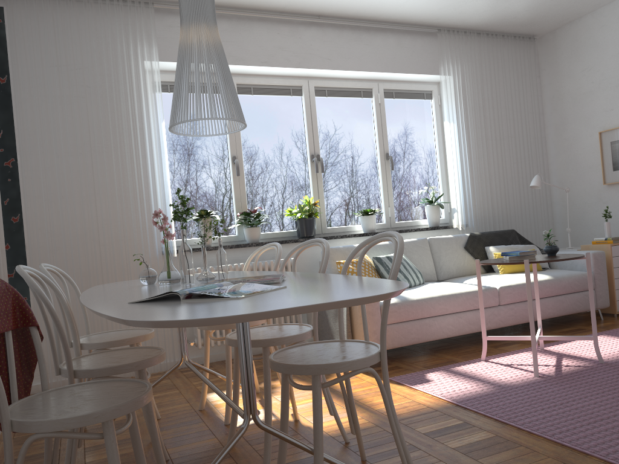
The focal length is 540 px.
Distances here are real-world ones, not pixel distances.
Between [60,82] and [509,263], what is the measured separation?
11.0ft

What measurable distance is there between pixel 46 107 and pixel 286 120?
201cm

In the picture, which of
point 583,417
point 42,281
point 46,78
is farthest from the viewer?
point 46,78

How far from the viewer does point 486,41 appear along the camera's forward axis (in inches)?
217

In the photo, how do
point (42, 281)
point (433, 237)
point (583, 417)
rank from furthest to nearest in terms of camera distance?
point (433, 237)
point (583, 417)
point (42, 281)

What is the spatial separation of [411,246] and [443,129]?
5.21 feet

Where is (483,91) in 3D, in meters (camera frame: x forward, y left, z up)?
(5.51, -1.79, 1.54)

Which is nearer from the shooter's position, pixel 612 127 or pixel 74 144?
pixel 74 144

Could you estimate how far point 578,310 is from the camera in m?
4.45

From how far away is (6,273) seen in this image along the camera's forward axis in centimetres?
380

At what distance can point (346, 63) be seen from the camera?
4.95 metres

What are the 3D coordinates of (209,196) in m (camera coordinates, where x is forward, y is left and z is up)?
(4.66, 0.87, 0.39)

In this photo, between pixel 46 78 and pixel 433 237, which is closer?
pixel 46 78

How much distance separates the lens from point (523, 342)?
4.06 meters

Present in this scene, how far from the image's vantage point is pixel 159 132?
166 inches

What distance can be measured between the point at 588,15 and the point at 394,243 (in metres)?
4.77

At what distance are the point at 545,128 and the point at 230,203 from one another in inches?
143

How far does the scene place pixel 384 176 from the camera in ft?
17.5

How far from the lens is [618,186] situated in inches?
204

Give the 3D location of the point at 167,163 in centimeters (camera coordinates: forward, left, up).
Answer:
(419, 111, 61)

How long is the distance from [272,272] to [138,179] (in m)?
1.98

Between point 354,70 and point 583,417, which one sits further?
point 354,70

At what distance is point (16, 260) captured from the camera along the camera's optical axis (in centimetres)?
384
